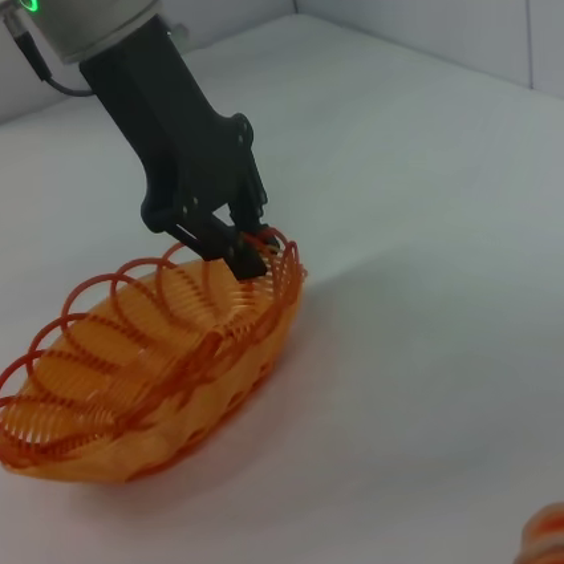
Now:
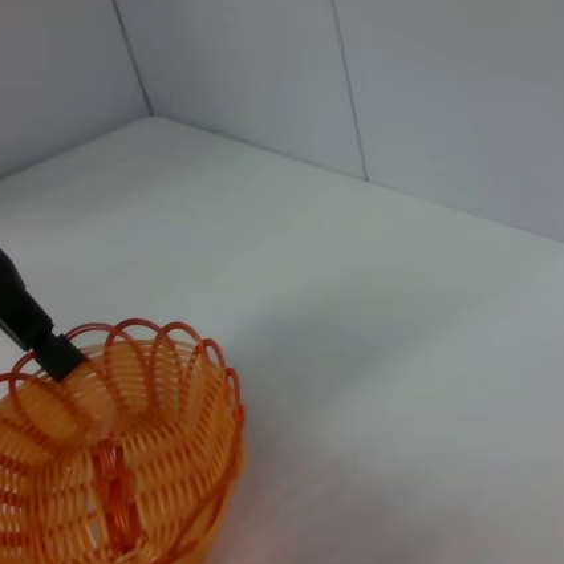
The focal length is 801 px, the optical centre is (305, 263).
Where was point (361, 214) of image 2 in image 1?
[524, 123]
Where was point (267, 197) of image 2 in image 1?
[420, 100]
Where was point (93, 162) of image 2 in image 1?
[238, 57]
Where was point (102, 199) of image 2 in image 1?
[248, 94]
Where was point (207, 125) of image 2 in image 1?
[357, 25]
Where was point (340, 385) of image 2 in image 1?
[500, 292]
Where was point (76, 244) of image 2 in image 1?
hidden
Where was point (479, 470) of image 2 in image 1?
out of view
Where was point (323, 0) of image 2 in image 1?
out of view
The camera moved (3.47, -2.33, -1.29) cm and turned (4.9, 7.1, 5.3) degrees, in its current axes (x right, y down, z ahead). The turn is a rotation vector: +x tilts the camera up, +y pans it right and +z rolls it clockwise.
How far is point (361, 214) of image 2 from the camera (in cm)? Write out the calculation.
Same point in image 1: (524, 123)
Lens distortion: small
With the camera's turn undone = (524, 123) rotated by (-4.9, -7.1, -5.3) degrees = (408, 181)
Shift in x = 408 - 361 = 47 px
Pixels from centre = 408 - 305 = 103 px
Depth = (focal length * move right - pixels from centre * move ahead) / shift = (801 * 3.47 - 103 * (-1.29)) / 47 = (2779.47 - (-132.87)) / 47 = 2912.34 / 47 = 62.0 cm
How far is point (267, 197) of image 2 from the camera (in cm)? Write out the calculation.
Same point in image 1: (420, 100)
Lens distortion: small
With the camera's turn undone = (420, 100) rotated by (-4.9, -7.1, -5.3) degrees = (307, 166)
Shift in x = 307 - 267 = 40 px
Pixels from centre = 307 - 305 = 2 px
Depth = (focal length * move right - pixels from centre * move ahead) / shift = (801 * 3.47 - 2 * (-1.29)) / 40 = (2779.47 - (-2.58)) / 40 = 2782.05 / 40 = 69.6 cm
